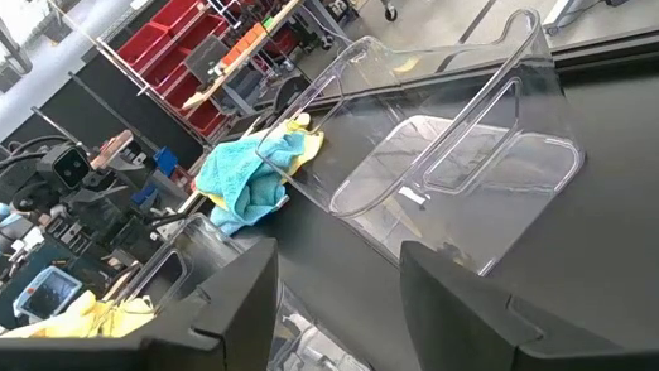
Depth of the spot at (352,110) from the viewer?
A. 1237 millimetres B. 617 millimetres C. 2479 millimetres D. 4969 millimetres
B
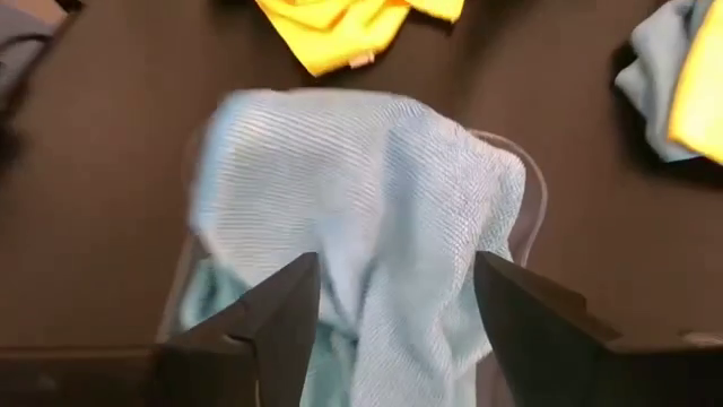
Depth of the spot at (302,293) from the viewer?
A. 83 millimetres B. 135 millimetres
A
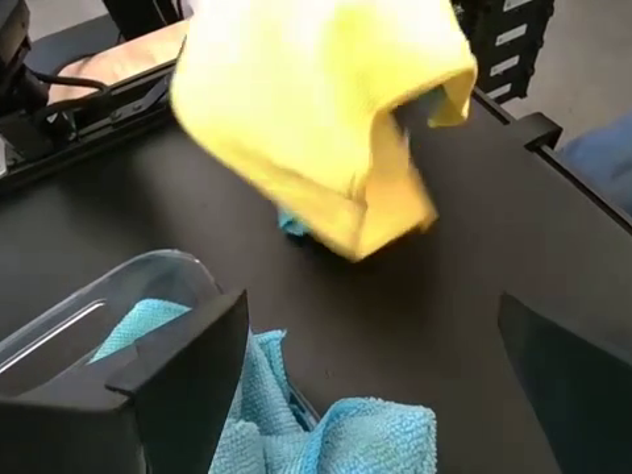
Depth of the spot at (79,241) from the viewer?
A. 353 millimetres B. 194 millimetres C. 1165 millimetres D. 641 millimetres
A
